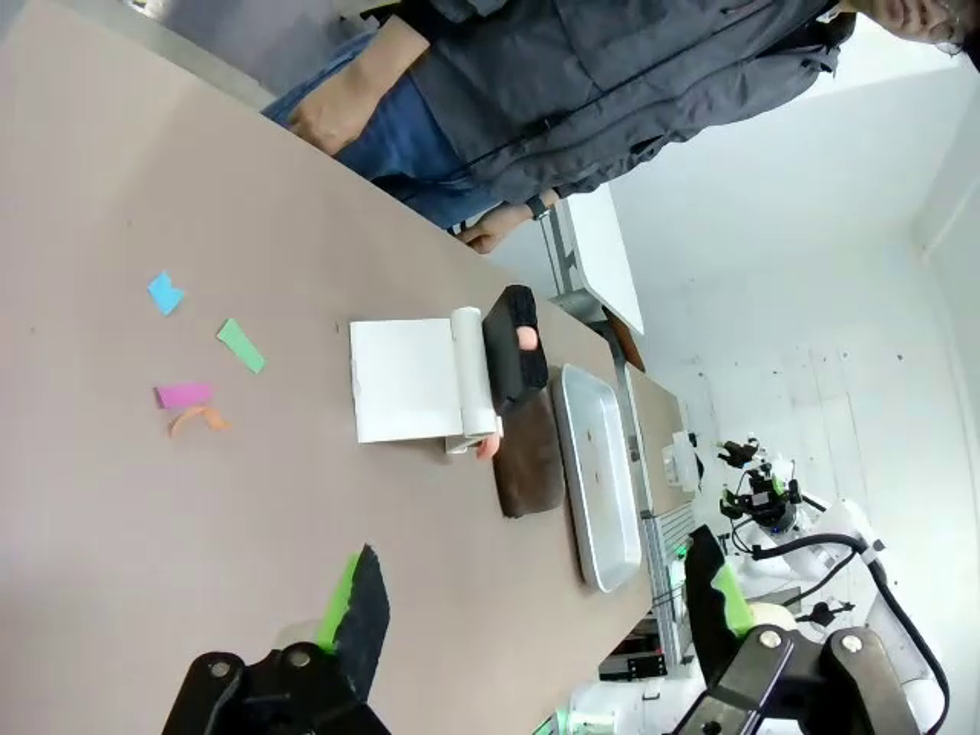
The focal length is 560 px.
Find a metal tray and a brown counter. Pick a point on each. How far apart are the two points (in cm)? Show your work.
Metal tray: pixel (597, 475), depth ≈ 94.2 cm
Brown counter: pixel (123, 506), depth ≈ 24.4 cm
Offset across the image ≈ 39.5 cm
Depth offset = 94.2 - 24.4 = 69.8 cm
Straight-line distance = sqrt(offset across the image^2 + depth offset^2) = sqrt(39.5^2 + 69.8^2) = 80.2 cm
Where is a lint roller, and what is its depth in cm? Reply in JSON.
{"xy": [472, 383], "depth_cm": 44.7}
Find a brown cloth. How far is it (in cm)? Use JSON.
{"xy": [529, 475], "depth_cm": 66.3}
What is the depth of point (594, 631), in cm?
77.1
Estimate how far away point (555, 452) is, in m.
0.74
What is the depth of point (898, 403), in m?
2.89
